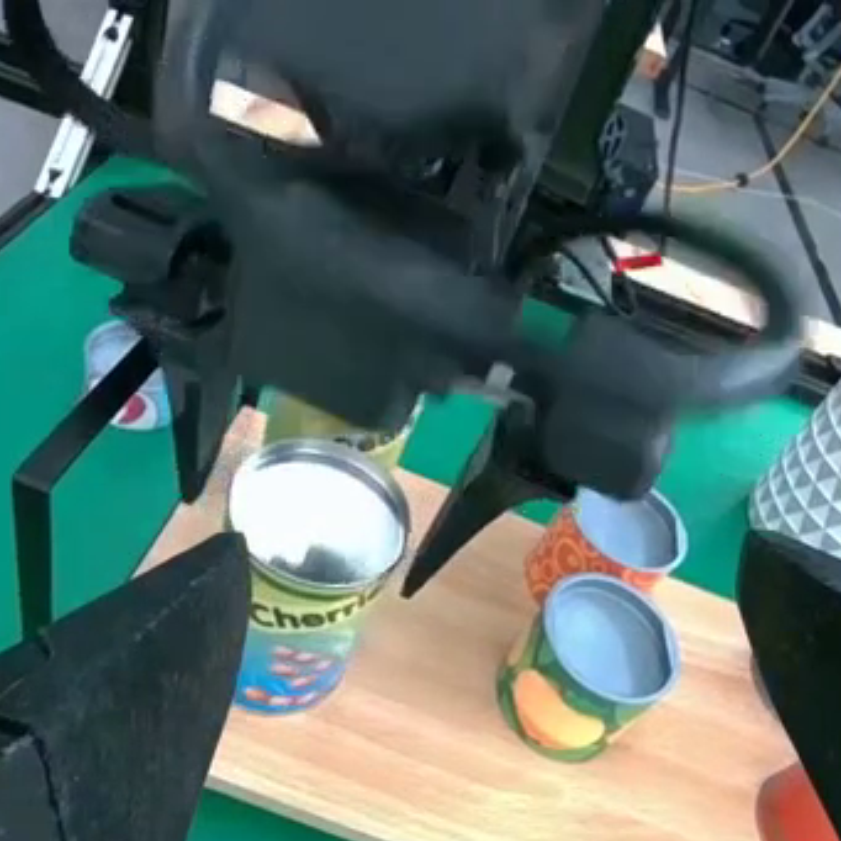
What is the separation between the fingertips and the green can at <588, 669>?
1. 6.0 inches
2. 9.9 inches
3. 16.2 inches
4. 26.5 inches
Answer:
2
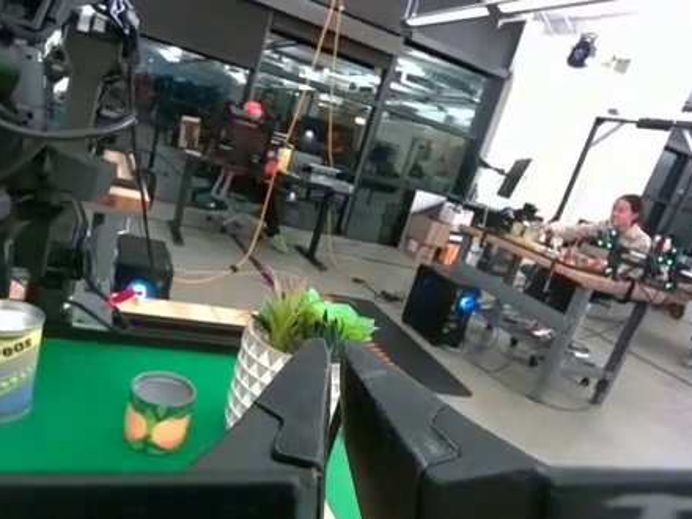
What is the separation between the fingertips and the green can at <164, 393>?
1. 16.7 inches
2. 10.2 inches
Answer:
1
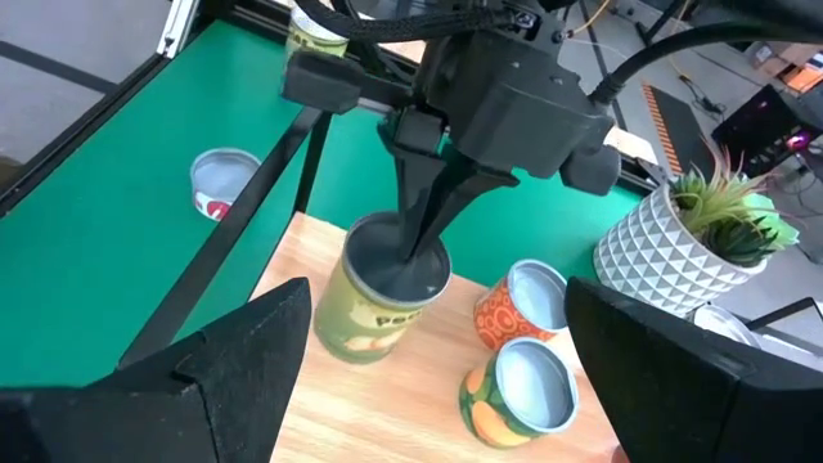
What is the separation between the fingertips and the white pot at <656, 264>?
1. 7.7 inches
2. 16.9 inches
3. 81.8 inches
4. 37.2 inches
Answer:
2
